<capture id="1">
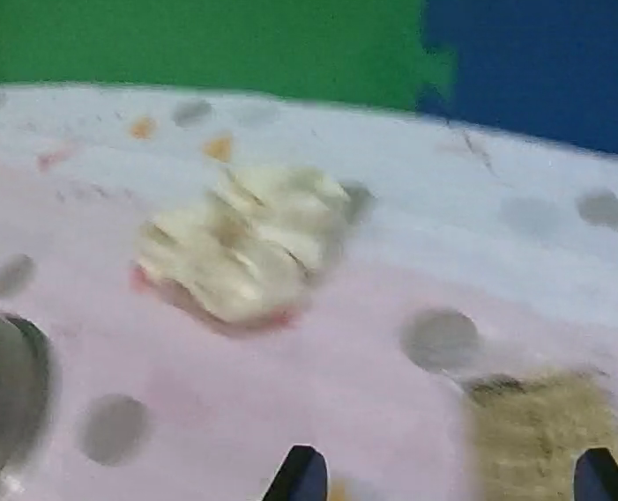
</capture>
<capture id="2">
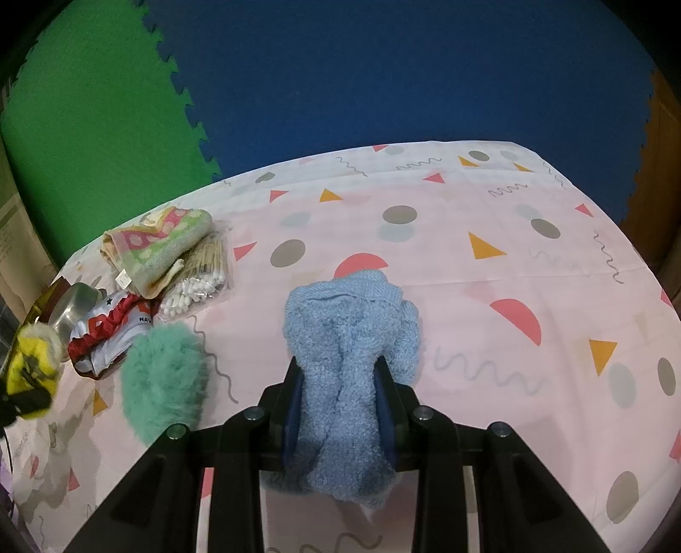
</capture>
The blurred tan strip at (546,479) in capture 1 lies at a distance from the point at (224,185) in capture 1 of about 19 cm.
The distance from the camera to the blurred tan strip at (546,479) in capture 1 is 15 cm.
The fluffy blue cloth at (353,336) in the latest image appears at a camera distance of 11 cm.
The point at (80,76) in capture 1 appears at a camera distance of 49 cm.
